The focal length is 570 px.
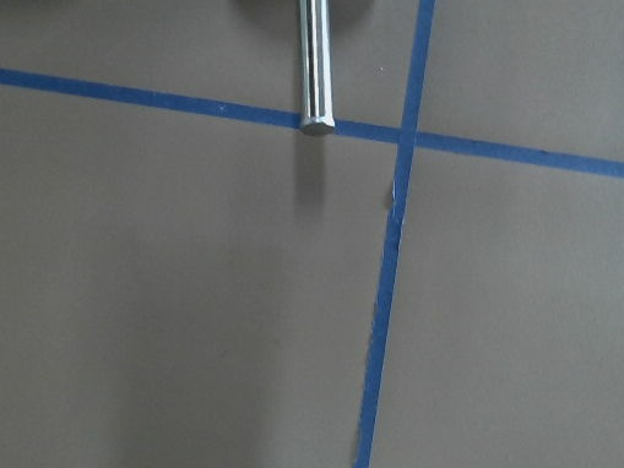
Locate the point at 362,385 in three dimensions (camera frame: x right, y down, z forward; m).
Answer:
(0.031, 0.093, 0.344)

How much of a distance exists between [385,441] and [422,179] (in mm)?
163

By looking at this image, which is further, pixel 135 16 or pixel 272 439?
pixel 135 16

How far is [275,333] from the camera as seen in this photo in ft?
1.14

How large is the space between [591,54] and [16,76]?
1.200 ft

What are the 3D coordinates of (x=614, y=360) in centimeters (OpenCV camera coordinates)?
(18.7, 7.9, 34.2)

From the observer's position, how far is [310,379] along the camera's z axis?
1.132 ft

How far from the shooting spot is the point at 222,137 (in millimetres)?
359

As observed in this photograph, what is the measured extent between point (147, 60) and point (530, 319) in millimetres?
289

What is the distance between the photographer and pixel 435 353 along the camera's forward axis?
1.132 ft

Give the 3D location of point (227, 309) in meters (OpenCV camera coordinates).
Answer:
(-0.052, 0.046, 0.350)

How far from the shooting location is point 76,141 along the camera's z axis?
361 mm

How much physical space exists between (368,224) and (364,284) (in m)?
0.04

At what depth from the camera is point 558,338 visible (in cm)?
34.4

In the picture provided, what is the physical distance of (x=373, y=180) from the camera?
35.5cm

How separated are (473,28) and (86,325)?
306 mm

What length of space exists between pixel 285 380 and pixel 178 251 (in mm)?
103

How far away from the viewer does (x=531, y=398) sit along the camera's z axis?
34.1 cm

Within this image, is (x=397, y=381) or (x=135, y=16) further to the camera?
(x=135, y=16)

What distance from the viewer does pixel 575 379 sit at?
34.2 centimetres
